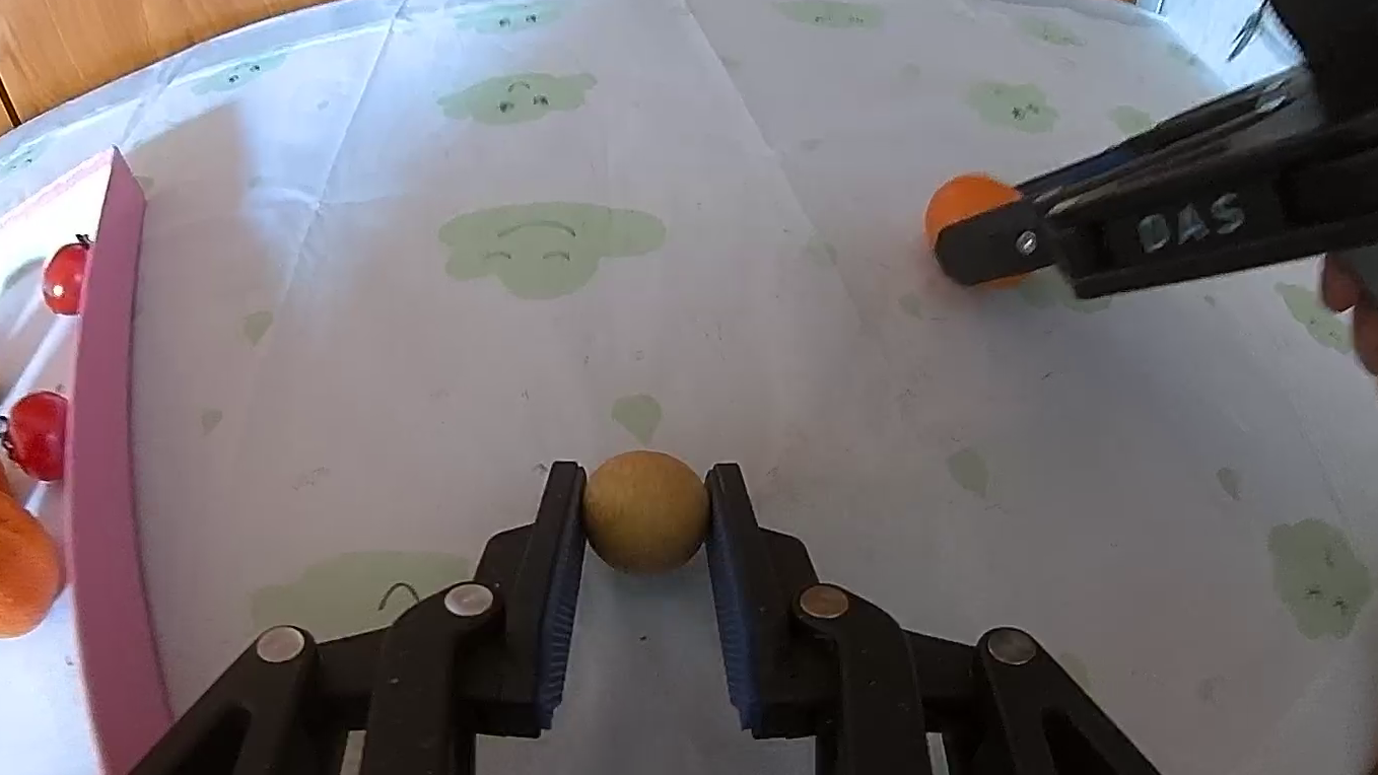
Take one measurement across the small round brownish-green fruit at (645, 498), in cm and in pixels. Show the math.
Actual size ≈ 2.2 cm
Edge pixels: (645, 450), (645, 573)
Size in pixels = 573 - 450 = 123 px
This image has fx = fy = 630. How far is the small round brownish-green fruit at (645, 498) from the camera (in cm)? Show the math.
Distance from the camera = focal length · actual size / size in pixels = 630 · 2.2 / 123 = 11.3 cm
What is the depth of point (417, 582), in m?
0.12
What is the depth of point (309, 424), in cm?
14.5
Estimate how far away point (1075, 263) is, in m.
0.10
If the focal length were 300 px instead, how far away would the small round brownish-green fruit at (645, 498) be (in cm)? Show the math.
Distance from the camera = focal length · actual size / size in pixels = 300 · 2.2 / 123 = 5.4 cm
